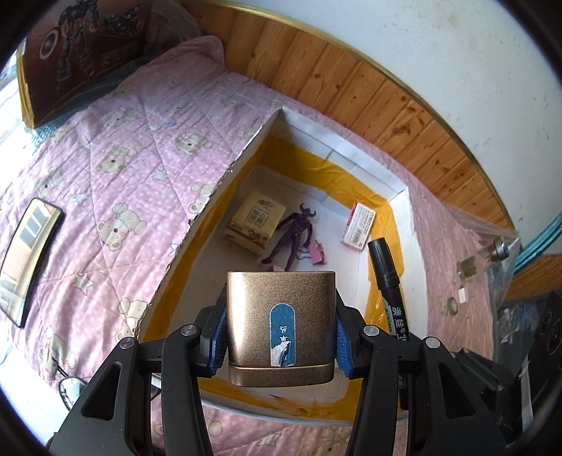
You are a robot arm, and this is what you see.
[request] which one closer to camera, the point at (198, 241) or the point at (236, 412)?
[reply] the point at (236, 412)
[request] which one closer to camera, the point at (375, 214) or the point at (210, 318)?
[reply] the point at (210, 318)
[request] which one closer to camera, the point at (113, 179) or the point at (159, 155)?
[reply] the point at (113, 179)
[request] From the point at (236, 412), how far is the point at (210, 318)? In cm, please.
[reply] around 5.9 centimeters
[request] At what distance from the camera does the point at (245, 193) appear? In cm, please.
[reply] around 31.0 centimeters
